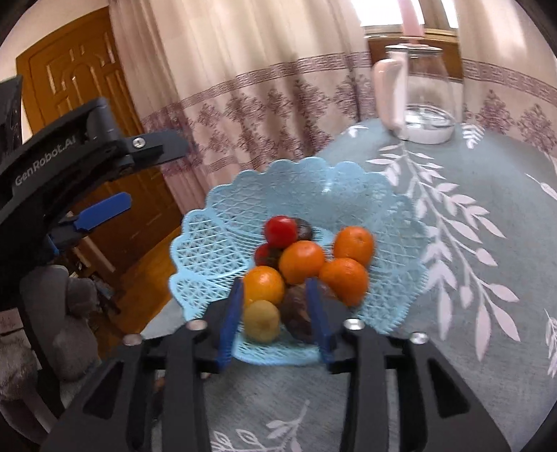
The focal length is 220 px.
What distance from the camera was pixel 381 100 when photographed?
0.299m

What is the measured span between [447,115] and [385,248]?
1.278 feet

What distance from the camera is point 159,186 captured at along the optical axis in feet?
5.067

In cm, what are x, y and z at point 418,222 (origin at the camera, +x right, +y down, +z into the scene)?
(11.4, -0.3, 15.3)

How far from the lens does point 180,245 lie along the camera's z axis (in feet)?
0.617

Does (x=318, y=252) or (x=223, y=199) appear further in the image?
(x=223, y=199)

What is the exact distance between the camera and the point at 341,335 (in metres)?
0.071

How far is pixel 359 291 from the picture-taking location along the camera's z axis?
0.150 m

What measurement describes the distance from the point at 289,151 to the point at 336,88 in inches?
12.72

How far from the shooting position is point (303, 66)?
0.537 m

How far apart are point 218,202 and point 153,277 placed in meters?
1.459

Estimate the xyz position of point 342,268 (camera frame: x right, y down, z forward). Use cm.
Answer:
(4.7, 3.1, 15.5)

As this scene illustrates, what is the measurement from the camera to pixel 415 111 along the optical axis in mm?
343

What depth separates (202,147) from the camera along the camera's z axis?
3.625 ft

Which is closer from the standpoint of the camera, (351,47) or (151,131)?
(351,47)

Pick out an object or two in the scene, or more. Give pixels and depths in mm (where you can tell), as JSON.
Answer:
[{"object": "glass kettle", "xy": [417, 95]}, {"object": "dark brown fruit", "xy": [299, 313], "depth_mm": 133}, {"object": "oranges", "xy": [301, 261], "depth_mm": 174}, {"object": "yellow-brown fruit", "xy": [262, 321], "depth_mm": 135}, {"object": "blue basket", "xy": [220, 238], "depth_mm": 228}]

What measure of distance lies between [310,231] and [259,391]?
0.155 meters

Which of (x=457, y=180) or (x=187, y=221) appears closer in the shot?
(x=187, y=221)
